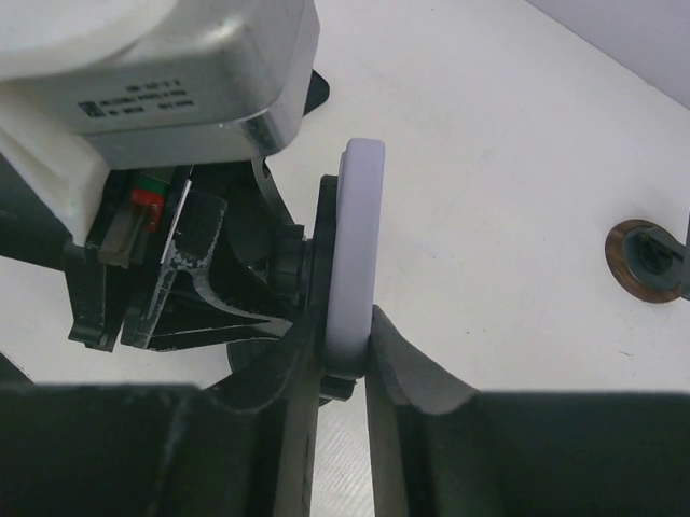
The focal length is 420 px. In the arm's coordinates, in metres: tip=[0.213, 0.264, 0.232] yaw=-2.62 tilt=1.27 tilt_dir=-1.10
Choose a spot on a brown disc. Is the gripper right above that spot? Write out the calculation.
Brown disc: pixel (626, 279)
Where the gripper would land: (342, 313)
Error right in the image ≈ 0.321 m
Error up in the image ≈ 0.104 m
Image right, in the arm's axes = (cos(yaw), sin(yaw)) = (cos(-2.62), sin(-2.62)) = (-0.867, -0.498)
Image up, in the arm's axes = (-sin(yaw), cos(yaw)) = (0.498, -0.867)
Move = error right * image right + error up * image up = 0.321 * (-0.867, -0.498) + 0.104 * (0.498, -0.867) = (-0.227, -0.250) m
New position = tip + move = (0.213, 0.264) + (-0.227, -0.250) = (-0.014, 0.014) m
Length of the move = sqrt((-0.227)^2 + (-0.250)^2) = 0.338 m
Lined up (within 0.02 m)? 0.338 >= 0.02, so no
